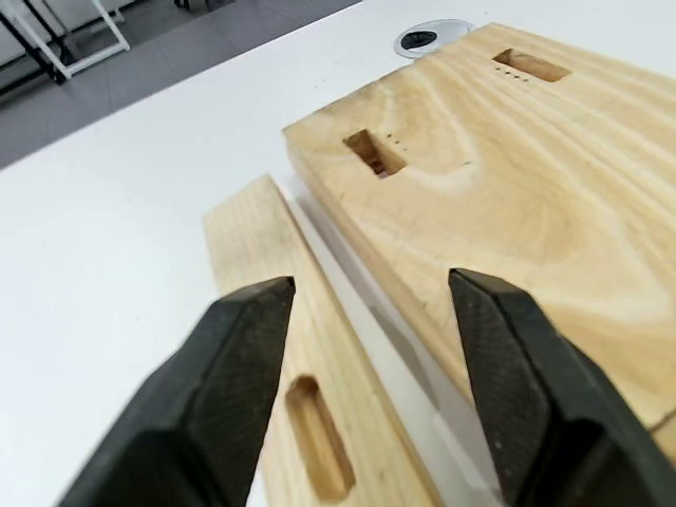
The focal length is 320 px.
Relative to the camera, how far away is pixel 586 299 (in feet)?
0.31

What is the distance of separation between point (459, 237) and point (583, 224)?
4.0 centimetres

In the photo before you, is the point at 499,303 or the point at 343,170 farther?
the point at 343,170

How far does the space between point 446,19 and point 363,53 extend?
0.09 metres

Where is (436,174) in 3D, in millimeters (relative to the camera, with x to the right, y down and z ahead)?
(38, -40, 136)

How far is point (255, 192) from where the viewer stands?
182 millimetres

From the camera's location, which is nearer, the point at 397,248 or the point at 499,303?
the point at 499,303

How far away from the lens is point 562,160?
126mm

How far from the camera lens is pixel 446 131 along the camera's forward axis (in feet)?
0.50

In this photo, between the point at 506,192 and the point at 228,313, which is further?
the point at 506,192

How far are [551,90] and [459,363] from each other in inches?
5.72

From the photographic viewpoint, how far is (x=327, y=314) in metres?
0.12

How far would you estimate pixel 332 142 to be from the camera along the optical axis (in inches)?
6.66

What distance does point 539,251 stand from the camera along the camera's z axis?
0.346ft

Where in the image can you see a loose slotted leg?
(305, 423)

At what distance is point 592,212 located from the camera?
11.0 centimetres

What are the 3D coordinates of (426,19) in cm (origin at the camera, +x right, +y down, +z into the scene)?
(7.6, -23.9, 30.7)
